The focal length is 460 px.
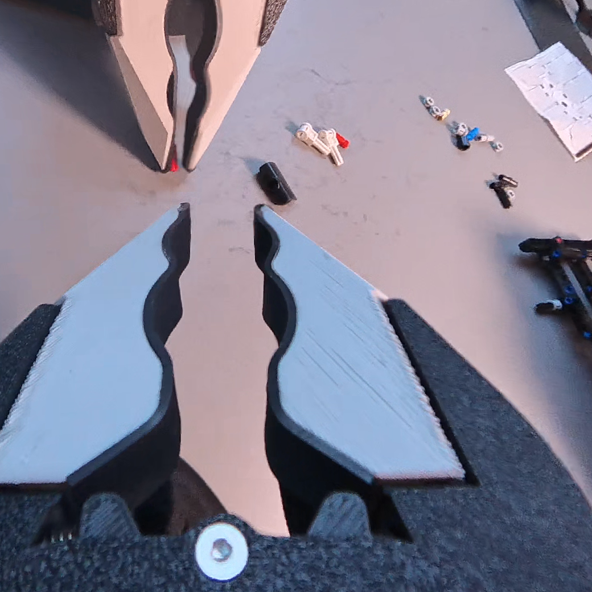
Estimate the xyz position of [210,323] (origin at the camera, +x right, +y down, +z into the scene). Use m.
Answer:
(-0.040, 0.011, 0.204)

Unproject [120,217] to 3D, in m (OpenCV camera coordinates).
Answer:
(-0.080, -0.037, 0.194)

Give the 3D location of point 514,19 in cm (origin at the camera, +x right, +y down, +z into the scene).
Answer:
(22.1, -29.2, 49.4)

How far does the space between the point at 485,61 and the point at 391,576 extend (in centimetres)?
47.3

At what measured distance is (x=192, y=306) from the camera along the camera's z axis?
0.202m

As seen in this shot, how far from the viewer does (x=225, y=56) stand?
18.4 centimetres

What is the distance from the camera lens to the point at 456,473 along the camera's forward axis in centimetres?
7.1

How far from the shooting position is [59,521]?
0.194 feet

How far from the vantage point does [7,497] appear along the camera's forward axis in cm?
5.8

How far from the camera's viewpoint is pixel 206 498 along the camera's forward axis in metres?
0.167

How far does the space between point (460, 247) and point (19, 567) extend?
0.308 m

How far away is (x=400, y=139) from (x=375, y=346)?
0.880 ft

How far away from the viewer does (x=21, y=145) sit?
0.178m

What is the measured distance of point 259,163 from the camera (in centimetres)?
24.8

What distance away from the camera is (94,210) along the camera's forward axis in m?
0.189
